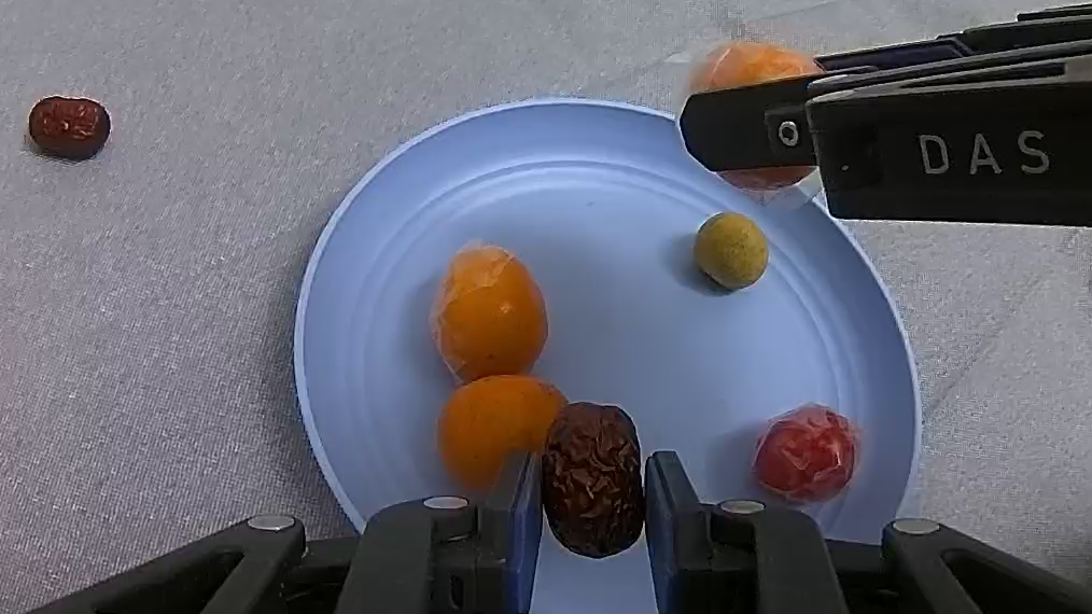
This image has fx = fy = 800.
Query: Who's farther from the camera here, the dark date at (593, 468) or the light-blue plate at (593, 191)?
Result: The light-blue plate.
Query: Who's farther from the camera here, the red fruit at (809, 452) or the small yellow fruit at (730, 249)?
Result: The small yellow fruit.
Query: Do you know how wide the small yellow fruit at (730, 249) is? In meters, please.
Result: 0.027m.
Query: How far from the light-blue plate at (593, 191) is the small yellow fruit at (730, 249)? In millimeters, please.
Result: 54mm.
